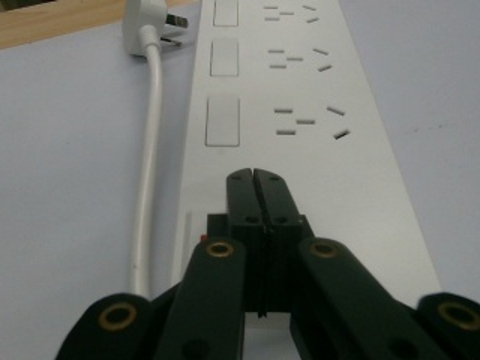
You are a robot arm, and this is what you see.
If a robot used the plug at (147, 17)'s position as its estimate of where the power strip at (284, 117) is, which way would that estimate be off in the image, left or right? left
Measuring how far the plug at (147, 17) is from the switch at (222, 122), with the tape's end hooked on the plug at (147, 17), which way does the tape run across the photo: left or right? right
